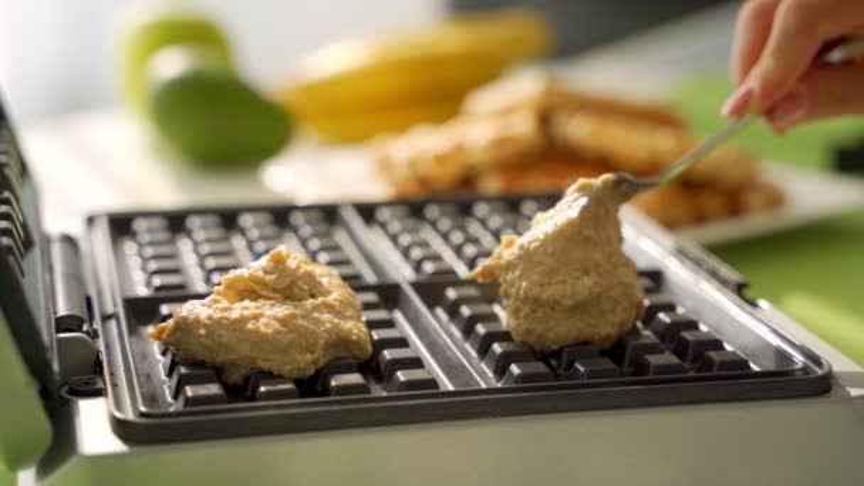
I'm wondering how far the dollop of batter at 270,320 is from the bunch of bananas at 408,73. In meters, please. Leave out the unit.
0.540
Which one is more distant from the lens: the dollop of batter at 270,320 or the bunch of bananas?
bunch of bananas
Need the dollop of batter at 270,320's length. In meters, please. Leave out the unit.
0.076
